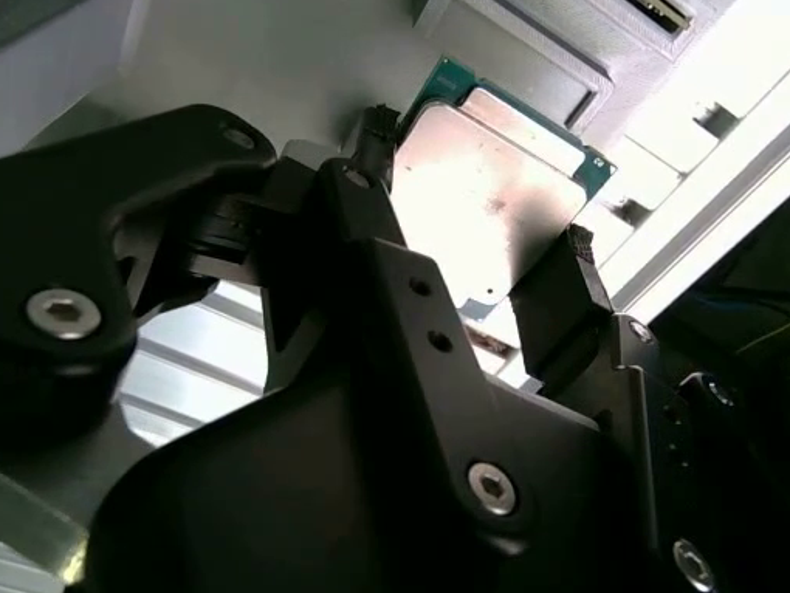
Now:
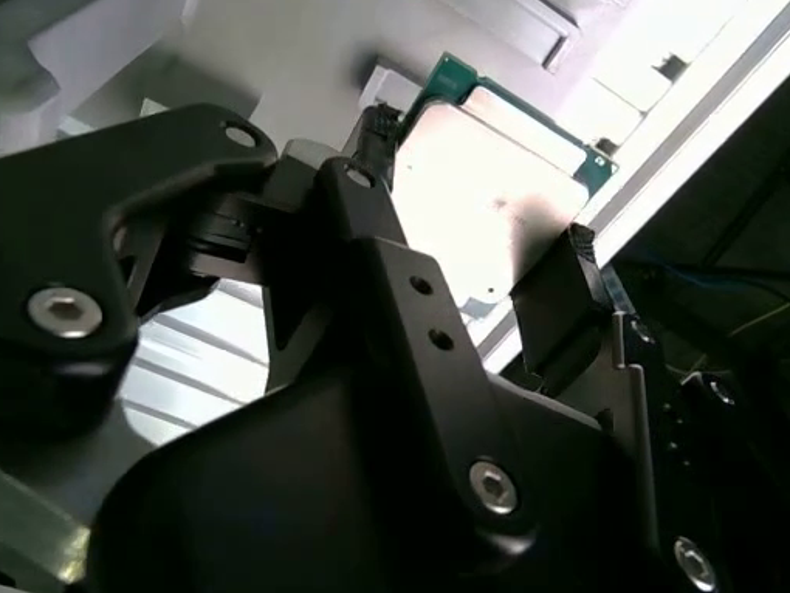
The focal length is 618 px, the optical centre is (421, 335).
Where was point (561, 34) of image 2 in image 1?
[589, 89]
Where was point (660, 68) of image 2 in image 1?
[704, 122]
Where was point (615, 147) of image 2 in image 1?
[647, 213]
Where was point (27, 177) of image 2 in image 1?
on the gripper
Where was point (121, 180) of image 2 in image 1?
on the gripper
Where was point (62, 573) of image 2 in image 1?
on the gripper
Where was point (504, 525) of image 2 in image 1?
on the gripper
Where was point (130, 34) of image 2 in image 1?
[27, 105]
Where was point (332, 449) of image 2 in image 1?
on the gripper
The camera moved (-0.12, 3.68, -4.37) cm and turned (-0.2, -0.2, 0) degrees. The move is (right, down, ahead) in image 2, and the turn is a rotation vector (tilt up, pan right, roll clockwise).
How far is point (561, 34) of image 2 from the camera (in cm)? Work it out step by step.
Match in image 1: (589, 89)
Lens distortion: small
Corrected for the turn = (589, 89) rotated by (0.2, 0.2, 0) degrees = (592, 86)
Shift in y = 86 − 34 = 52 px
Pixels from centre = 86 − 335 = -249 px
Depth = (focal length × move down − pixels from centre × move ahead) / shift = (618 × 3.68 − (-249) × (-4.37)) / 52 = (2274.24 − 1088.13) / 52 = 1186.11 / 52 = 22.8 cm
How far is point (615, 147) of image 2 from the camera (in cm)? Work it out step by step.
Match in image 1: (647, 213)
Lens distortion: small
Corrected for the turn = (647, 213) rotated by (0.2, 0.2, 0) degrees = (650, 211)
Shift in y = 211 − 147 = 64 px
Pixels from centre = 211 − 335 = -124 px
Depth = (focal length × move down − pixels from centre × move ahead) / shift = (618 × 3.68 − (-124) × (-4.37)) / 64 = (2274.24 − 541.88) / 64 = 1732.36 / 64 = 27.1 cm
